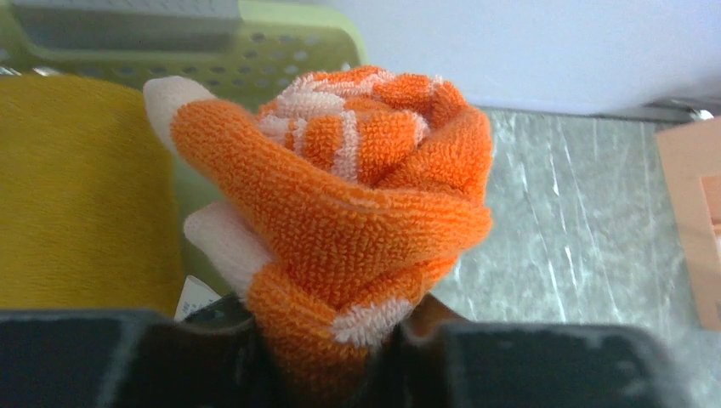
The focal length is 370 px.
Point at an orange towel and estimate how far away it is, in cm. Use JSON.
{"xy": [338, 207], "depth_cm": 7.3}
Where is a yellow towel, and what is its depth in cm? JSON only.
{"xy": [91, 246], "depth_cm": 13.1}
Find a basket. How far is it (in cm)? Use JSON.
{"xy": [241, 46], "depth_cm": 18.4}
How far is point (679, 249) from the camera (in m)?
0.576
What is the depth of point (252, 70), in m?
0.201
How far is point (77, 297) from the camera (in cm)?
12.7
